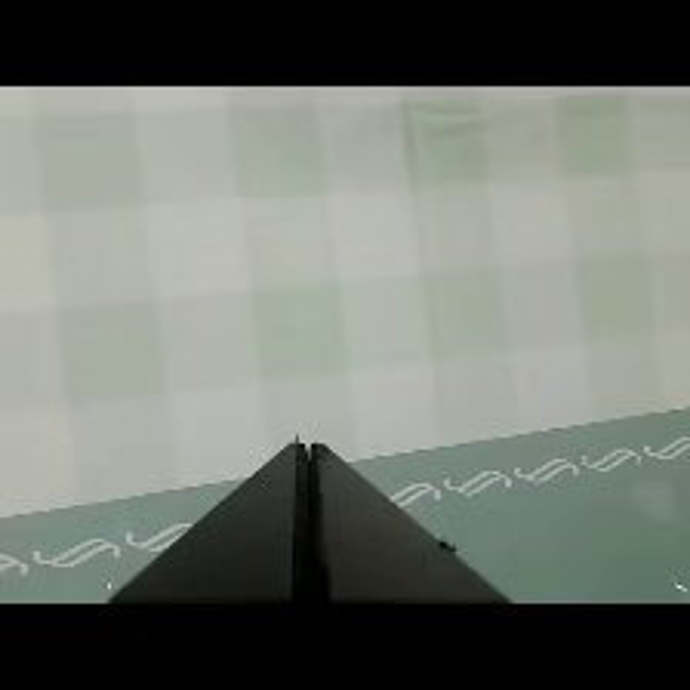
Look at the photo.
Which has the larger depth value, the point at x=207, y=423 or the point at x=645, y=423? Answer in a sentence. The farther one is the point at x=645, y=423.
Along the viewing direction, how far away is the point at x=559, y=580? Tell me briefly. Estimated at 34.2 cm.
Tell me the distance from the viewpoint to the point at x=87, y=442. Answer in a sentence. Its depth is about 29.7 cm.
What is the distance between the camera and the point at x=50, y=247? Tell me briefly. Close to 29.8 cm.
